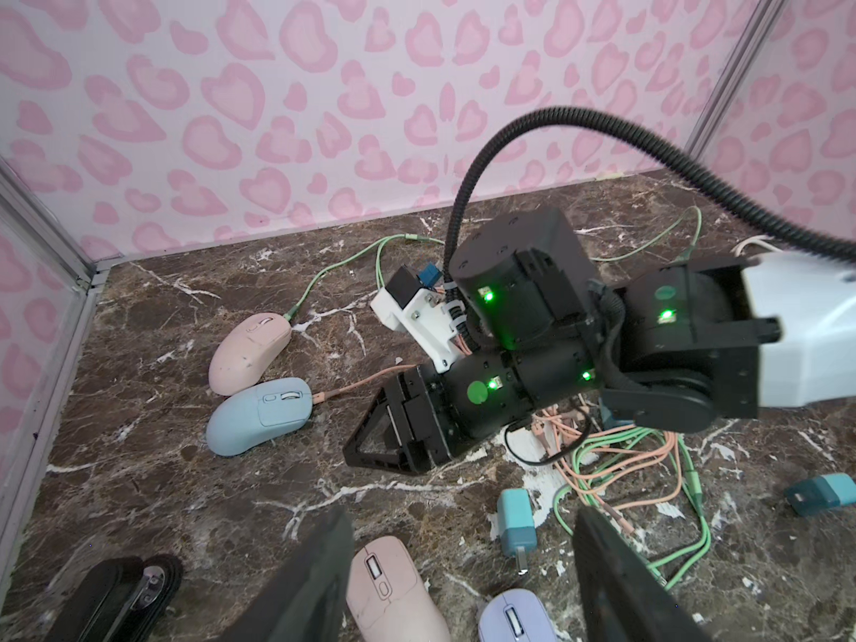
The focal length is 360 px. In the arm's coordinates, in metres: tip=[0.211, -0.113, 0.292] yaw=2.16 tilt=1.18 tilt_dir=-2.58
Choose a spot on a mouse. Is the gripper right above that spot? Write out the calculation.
Mouse: pixel (266, 411)
Spot straight below the gripper: (440, 609)
Gap right in the image ≈ -0.190 m
Gap up in the image ≈ 0.156 m
Image right, in the arm's axes = (cos(yaw), sin(yaw)) = (cos(2.16), sin(2.16)) = (-0.556, 0.831)
Image up, in the arm's axes = (-sin(yaw), cos(yaw)) = (-0.831, -0.556)
Move = gap right * image right + gap up * image up = -0.190 * (-0.556, 0.831) + 0.156 * (-0.831, -0.556) = (-0.024, -0.245) m
Target = tip + move = (0.211, -0.113) + (-0.024, -0.245) = (0.187, -0.358) m
Length of the move = sqrt((-0.024)^2 + (-0.245)^2) = 0.246 m
Lined up (within 0.02 m)? 0.246 >= 0.02, so no
